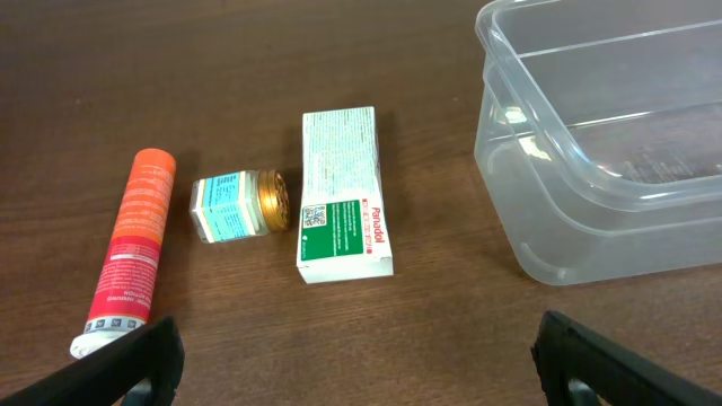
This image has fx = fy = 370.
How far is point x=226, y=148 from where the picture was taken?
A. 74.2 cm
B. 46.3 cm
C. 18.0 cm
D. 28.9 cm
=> D
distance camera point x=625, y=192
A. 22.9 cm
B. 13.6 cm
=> B
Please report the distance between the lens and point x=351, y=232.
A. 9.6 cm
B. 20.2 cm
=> B
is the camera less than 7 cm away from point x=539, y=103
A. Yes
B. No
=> B
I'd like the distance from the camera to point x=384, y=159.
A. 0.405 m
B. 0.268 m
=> B
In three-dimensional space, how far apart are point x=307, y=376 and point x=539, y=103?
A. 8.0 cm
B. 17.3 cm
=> B
